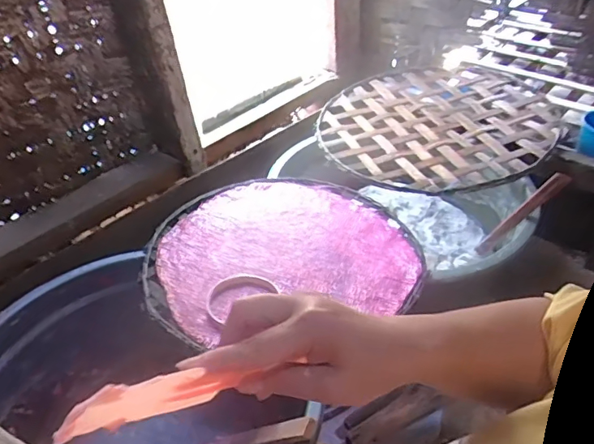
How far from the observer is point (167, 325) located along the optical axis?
23.45 inches

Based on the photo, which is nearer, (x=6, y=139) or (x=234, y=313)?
(x=234, y=313)

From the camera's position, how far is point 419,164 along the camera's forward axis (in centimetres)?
84.3

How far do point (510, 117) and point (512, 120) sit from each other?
12 mm

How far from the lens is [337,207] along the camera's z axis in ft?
2.492

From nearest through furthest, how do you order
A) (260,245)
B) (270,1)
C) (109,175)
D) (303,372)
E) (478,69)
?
1. (303,372)
2. (260,245)
3. (109,175)
4. (478,69)
5. (270,1)

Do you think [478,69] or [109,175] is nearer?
[109,175]

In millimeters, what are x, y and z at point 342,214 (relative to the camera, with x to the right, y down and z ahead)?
(65, -11, 748)

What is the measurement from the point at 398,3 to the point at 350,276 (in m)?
0.683

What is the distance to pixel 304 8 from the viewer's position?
1347 mm

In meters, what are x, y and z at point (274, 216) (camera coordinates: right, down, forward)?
(-0.033, -0.008, 0.752)

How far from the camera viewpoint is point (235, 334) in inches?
12.14

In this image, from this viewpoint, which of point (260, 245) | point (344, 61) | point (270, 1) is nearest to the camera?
point (260, 245)

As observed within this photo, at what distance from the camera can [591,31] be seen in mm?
840

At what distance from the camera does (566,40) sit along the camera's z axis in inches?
33.92

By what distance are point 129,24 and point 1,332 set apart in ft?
1.689

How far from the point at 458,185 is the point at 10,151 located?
702mm

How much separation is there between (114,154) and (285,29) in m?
0.738

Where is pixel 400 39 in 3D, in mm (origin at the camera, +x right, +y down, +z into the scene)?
(225, -398, 1121)

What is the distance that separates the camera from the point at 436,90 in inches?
40.11

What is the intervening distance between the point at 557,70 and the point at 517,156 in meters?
0.510

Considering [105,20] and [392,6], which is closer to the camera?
[105,20]

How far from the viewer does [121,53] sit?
86.3cm
